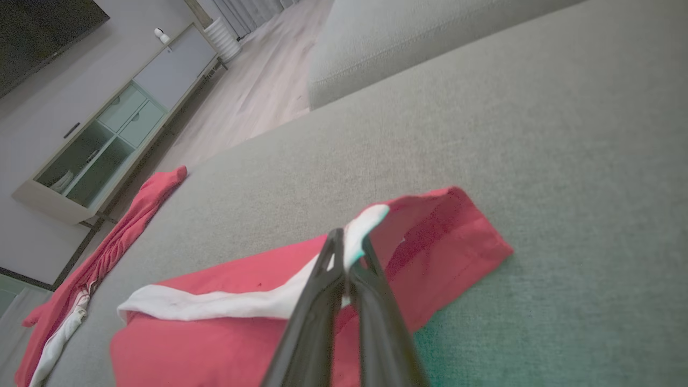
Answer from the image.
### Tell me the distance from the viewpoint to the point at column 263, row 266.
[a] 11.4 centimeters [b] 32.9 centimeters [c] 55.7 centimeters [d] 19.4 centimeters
[d]

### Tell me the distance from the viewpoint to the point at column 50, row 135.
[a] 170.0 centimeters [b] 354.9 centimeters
[a]

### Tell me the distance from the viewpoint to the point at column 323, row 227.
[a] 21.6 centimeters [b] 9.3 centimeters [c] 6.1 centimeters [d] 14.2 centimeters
[a]

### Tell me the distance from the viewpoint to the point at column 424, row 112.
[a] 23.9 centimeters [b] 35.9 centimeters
[a]

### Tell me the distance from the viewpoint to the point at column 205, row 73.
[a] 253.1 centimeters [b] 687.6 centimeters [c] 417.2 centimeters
[a]

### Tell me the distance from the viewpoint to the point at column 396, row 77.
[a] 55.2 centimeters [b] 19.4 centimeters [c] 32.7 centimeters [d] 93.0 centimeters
[c]

